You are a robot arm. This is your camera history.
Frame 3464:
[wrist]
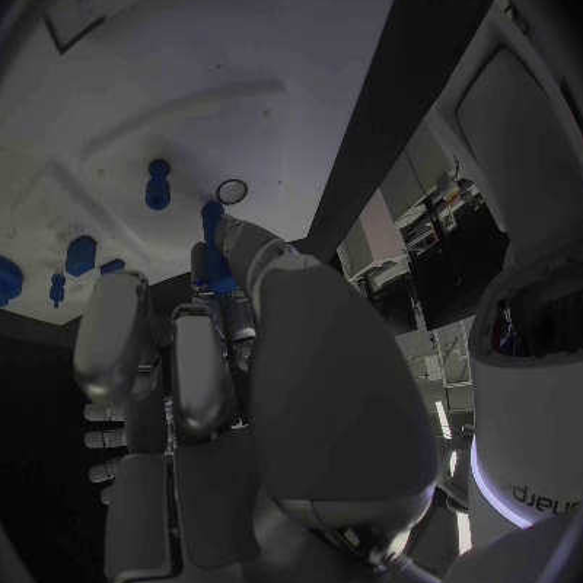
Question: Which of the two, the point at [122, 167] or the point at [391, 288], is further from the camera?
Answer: point at [391, 288]

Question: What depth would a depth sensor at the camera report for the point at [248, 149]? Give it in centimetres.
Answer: 10.6

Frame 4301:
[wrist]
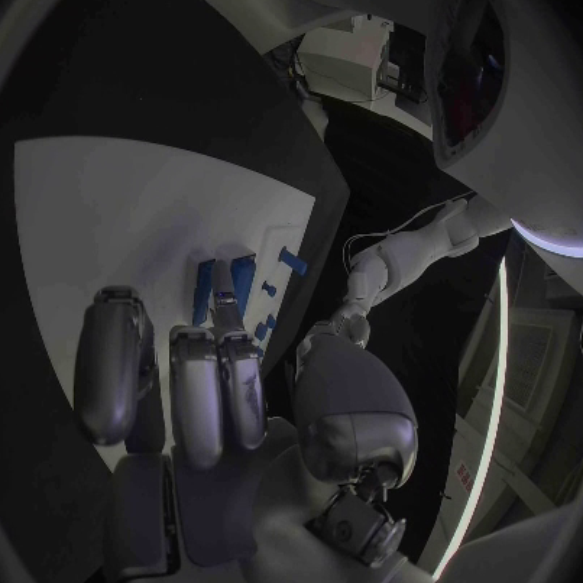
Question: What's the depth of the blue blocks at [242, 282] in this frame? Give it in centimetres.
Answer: 18.0

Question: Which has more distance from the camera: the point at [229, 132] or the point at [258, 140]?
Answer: point at [258, 140]

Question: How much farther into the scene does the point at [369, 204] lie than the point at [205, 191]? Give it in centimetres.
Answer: 115.9

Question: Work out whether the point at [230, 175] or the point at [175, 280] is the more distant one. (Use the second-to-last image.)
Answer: point at [175, 280]

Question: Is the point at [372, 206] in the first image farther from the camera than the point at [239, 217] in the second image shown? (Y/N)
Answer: Y.

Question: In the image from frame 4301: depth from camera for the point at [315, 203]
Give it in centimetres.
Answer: 38.3

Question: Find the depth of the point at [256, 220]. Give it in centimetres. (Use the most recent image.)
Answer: 21.3

